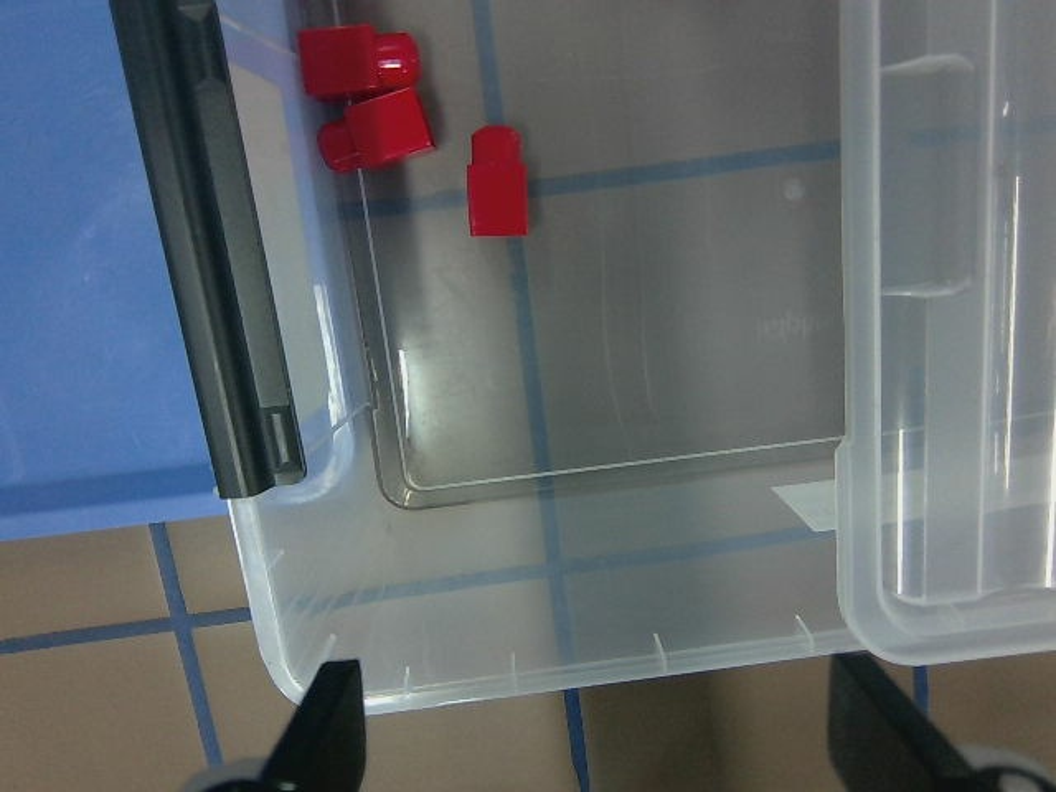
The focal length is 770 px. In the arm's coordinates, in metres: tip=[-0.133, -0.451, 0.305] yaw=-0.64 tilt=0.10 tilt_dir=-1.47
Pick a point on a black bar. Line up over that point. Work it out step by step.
Black bar: pixel (207, 248)
Going straight down, the gripper lands at: (523, 403)
Gap right in the picture ≈ -0.117 m
Gap up in the picture ≈ 0.091 m
Picture right, in the arm's axes = (cos(yaw), sin(yaw)) = (cos(-0.64), sin(-0.64)) = (0.802, -0.597)
Picture up, in the arm's axes = (-sin(yaw), cos(yaw)) = (0.597, 0.802)
Move = gap right × picture right + gap up × picture up = -0.117 × (0.802, -0.597) + 0.091 × (0.597, 0.802) = (-0.040, 0.143) m
Goal = tip + move = (-0.133, -0.451) + (-0.040, 0.143) = (-0.173, -0.308) m
Length of the move = √((-0.040)² + 0.143²) = 0.148 m
Lined up already (within 0.02 m)? 0.148 ≥ 0.02, so no
